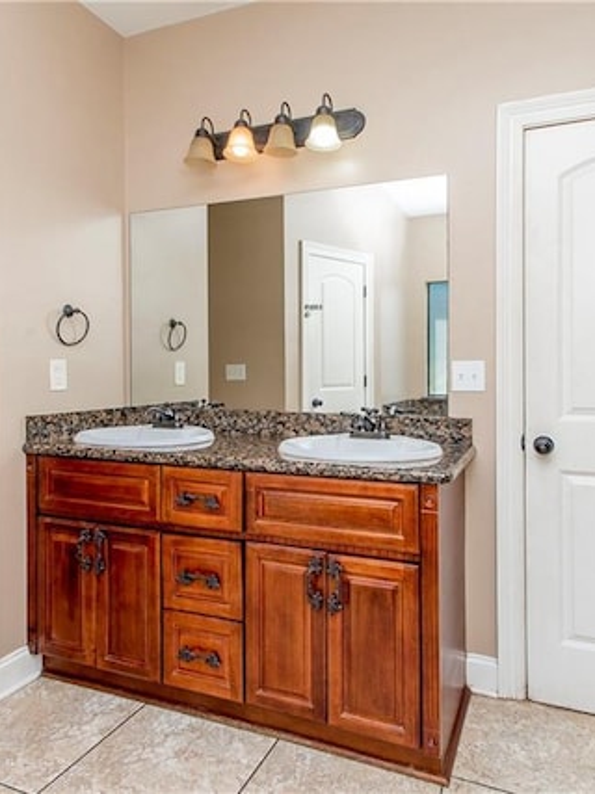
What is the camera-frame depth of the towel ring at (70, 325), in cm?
240.1
